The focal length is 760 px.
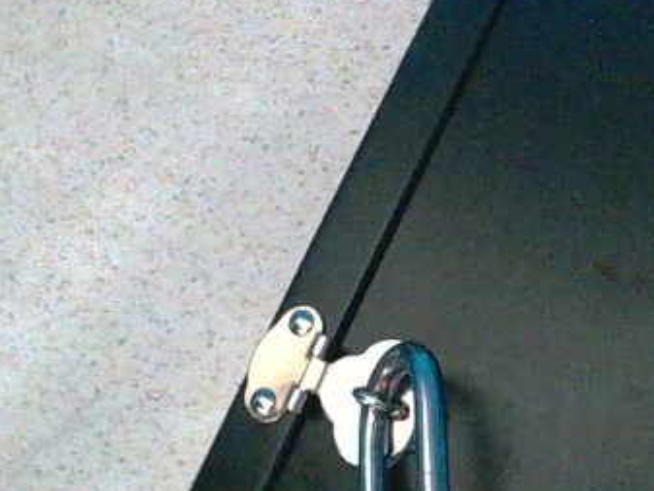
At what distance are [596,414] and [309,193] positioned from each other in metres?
0.283

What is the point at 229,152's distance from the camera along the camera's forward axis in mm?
422

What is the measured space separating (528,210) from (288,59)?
0.316 meters

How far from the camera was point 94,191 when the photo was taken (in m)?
0.456

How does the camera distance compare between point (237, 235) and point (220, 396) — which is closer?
point (220, 396)

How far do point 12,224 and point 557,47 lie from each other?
1.311 ft

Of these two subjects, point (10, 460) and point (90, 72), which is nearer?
point (10, 460)

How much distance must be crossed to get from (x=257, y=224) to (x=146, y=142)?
100 millimetres

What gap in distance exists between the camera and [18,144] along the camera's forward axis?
0.501 meters

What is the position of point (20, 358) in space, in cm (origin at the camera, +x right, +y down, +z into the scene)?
(-16.3, 6.2, 42.9)

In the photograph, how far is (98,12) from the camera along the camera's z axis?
51.9cm

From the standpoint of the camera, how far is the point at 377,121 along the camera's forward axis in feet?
0.513

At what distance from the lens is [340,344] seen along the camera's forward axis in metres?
0.141

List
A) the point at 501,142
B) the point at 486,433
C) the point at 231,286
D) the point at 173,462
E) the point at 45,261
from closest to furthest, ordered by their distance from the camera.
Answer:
the point at 486,433, the point at 501,142, the point at 173,462, the point at 231,286, the point at 45,261

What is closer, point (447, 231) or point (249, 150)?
point (447, 231)

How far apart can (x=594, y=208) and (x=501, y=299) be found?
2.3 centimetres

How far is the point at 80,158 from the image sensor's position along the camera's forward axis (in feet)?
1.548

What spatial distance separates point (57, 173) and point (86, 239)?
0.184 ft

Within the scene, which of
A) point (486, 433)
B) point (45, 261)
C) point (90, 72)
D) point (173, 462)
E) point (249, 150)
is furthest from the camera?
point (90, 72)

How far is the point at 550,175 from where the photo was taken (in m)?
0.136

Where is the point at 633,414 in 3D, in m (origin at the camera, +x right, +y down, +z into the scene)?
(0.048, 0.027, 0.113)

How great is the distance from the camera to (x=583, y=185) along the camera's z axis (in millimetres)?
132

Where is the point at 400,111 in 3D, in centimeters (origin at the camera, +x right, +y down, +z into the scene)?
(1.5, -2.7, 15.5)
